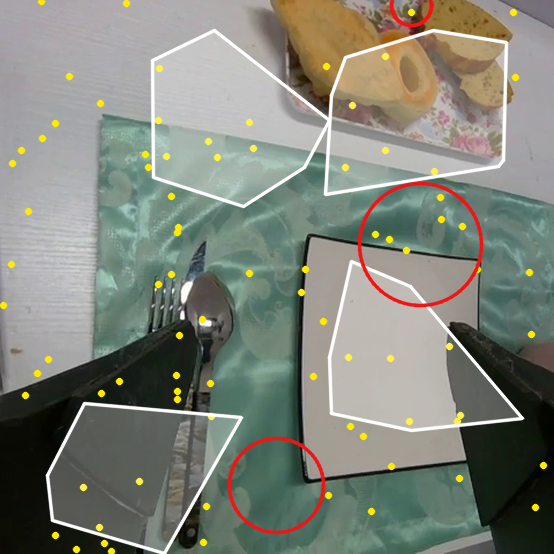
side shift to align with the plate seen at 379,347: right by 5 cm
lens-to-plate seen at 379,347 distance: 44 cm
